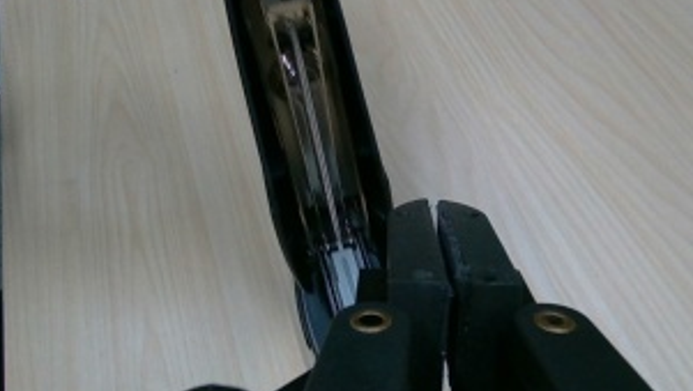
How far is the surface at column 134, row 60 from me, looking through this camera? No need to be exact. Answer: It's 35cm away.
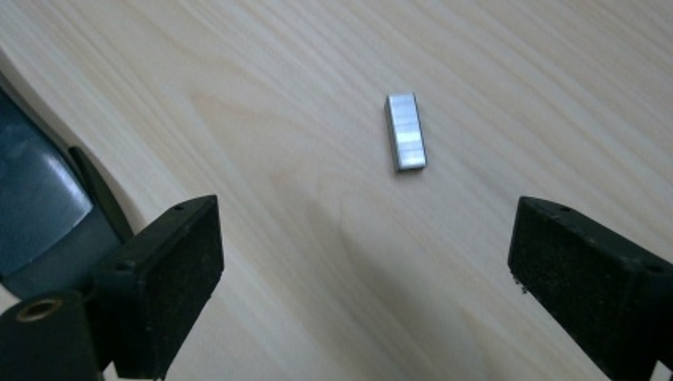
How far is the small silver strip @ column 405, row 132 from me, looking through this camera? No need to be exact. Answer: It's 15cm away.
